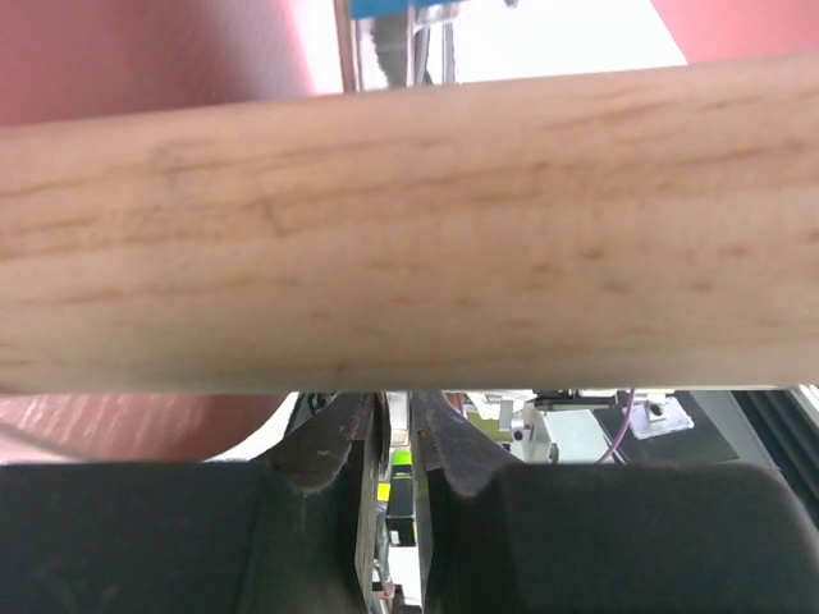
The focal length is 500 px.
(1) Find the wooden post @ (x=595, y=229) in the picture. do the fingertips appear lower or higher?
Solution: lower
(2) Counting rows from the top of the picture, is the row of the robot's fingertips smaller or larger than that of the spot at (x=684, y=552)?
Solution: smaller
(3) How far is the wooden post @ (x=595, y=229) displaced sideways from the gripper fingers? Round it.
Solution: right by 2 cm
